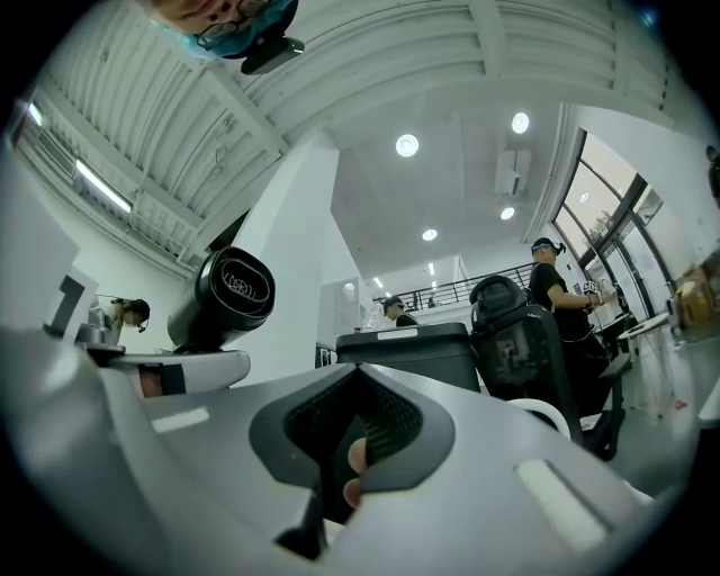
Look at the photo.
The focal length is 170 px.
### Quick one: the spot at x=489, y=167 or the spot at x=473, y=356, which is farther out from the camera?
the spot at x=489, y=167

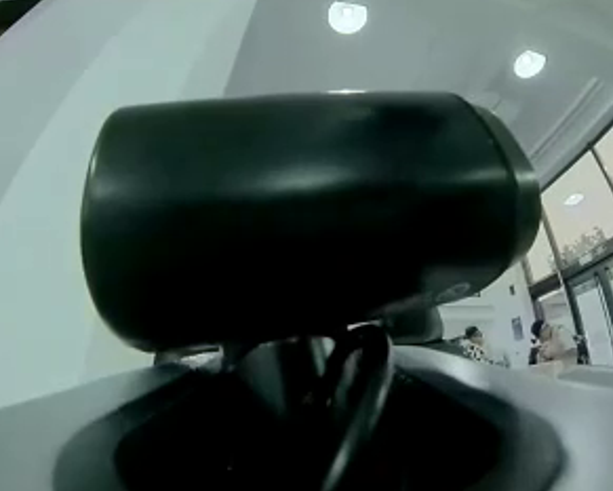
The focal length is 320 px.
### Quick one: the spot at x=55, y=270 or the spot at x=17, y=60, which is farther out from the camera?
the spot at x=17, y=60

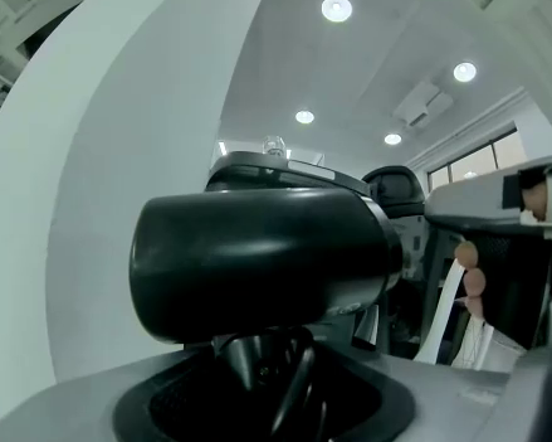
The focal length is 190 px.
### Quick one: the spot at x=369, y=93 or the spot at x=269, y=116, which is farther out from the camera?
the spot at x=269, y=116

